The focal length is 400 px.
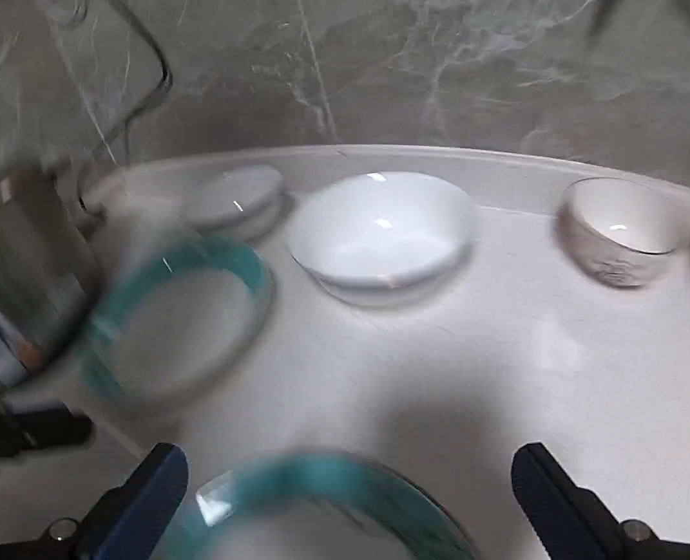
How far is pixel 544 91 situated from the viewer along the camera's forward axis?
0.302 meters

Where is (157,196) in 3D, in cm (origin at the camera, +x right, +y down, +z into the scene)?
(-33.1, -15.6, 63.6)

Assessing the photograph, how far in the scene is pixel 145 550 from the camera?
2.56 inches

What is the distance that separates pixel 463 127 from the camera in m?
0.368

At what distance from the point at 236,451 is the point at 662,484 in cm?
30.2

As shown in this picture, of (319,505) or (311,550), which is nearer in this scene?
(311,550)

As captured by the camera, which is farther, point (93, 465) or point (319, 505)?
point (93, 465)

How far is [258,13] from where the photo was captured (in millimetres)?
354

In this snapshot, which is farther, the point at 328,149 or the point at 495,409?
the point at 328,149

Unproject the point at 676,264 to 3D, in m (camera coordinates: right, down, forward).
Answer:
(0.338, -0.029, 0.298)

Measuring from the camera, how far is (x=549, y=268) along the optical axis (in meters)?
0.330

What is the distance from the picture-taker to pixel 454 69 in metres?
0.328

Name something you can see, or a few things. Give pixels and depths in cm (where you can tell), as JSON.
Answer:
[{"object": "wide white bowl", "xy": [379, 235], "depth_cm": 41.3}, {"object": "steel pot", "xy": [19, 273], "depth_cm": 30.8}, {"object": "small patterned bowl", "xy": [618, 235]}, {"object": "shallow white bowl", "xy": [238, 196]}]

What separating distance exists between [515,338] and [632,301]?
127mm

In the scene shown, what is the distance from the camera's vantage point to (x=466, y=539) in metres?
0.184

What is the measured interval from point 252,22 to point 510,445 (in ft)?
1.544

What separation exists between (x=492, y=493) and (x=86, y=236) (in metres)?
0.580

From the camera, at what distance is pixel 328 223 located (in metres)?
0.387
